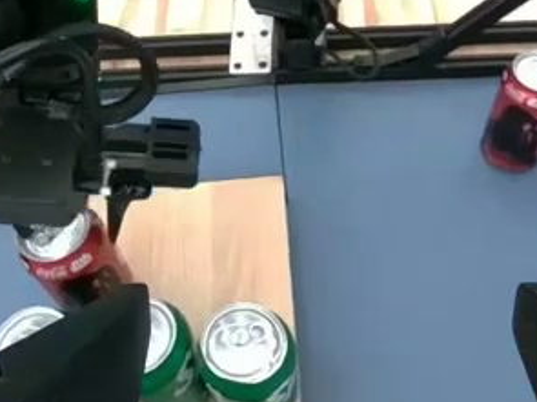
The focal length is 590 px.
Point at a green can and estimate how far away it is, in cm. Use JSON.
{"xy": [246, 341], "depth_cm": 37.5}
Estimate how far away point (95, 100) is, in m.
0.329
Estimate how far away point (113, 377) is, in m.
0.088
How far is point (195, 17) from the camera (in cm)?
79.3
